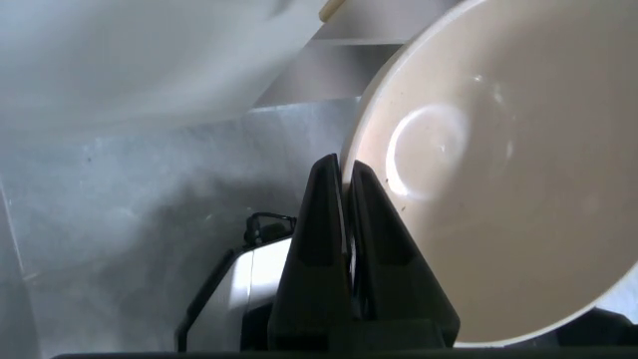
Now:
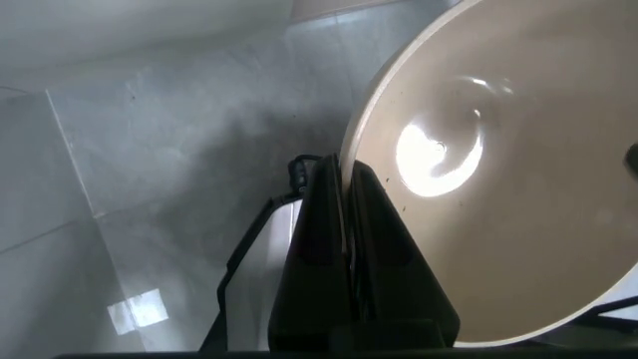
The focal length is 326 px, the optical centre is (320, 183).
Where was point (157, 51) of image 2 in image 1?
[136, 123]
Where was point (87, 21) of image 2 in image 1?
[107, 102]
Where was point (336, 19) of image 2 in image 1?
[276, 107]
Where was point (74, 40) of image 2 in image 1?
[82, 113]
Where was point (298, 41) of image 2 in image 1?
[246, 122]
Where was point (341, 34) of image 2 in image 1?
[280, 119]
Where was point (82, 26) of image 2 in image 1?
[100, 105]
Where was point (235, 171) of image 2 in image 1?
[183, 229]
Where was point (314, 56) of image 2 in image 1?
[258, 134]
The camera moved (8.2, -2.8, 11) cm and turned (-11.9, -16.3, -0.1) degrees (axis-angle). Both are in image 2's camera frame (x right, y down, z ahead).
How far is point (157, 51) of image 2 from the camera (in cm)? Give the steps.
Match in image 1: (136, 123)
Lens distortion: small
Corrected for the turn = (136, 123) rotated by (11.9, 16.3, 0.1) degrees = (237, 60)
Shift in x = 237 − 157 = 80 px
Pixels from centre = 237 − 320 = -83 px
Depth = (focal length × move right − pixels from centre × move ahead) / shift = (326 × 8.2 − (-83) × 11) / 80 = (2673.2 − (-913)) / 80 = 3586.2 / 80 = 44.8 cm
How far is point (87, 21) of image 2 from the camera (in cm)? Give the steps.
Match in image 1: (107, 102)
Lens distortion: small
Corrected for the turn = (107, 102) rotated by (11.9, 16.3, 0.1) degrees = (212, 41)
Shift in x = 212 − 87 = 125 px
Pixels from centre = 212 − 320 = -108 px
Depth = (focal length × move right − pixels from centre × move ahead) / shift = (326 × 8.2 − (-108) × 11) / 125 = (2673.2 − (-1188)) / 125 = 3861.2 / 125 = 30.9 cm
